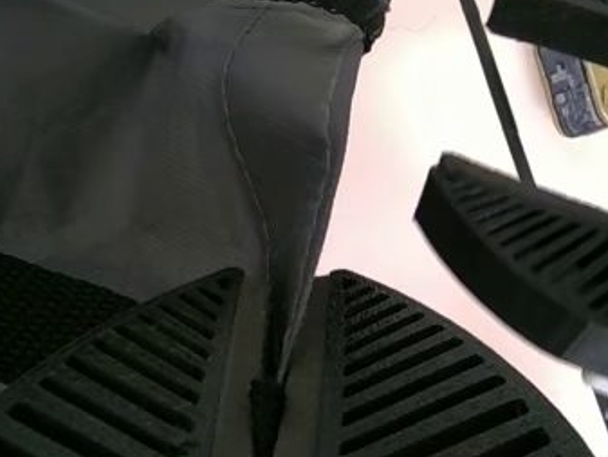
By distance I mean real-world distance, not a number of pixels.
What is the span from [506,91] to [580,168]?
10.6cm

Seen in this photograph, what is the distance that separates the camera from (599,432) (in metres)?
0.566

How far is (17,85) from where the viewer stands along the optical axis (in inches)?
12.24

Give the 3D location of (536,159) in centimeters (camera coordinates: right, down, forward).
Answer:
(19.6, -5.8, 58.4)

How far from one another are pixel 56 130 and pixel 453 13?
356 mm

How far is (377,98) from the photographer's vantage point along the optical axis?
49.8cm

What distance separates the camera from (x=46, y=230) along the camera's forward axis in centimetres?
31.1

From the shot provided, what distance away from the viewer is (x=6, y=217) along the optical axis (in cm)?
30.9

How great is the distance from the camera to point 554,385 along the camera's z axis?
0.547 meters

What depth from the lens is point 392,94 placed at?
50.6 cm

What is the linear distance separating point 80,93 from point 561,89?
422mm

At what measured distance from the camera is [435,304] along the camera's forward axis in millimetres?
492

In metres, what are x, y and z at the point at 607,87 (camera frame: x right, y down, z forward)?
(0.254, -0.118, 0.576)

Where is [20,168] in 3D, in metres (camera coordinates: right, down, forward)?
(-0.124, -0.026, 0.315)

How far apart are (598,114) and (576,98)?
2.3 centimetres

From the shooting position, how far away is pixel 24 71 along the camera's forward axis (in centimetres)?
31.1

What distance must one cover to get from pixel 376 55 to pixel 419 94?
0.045m
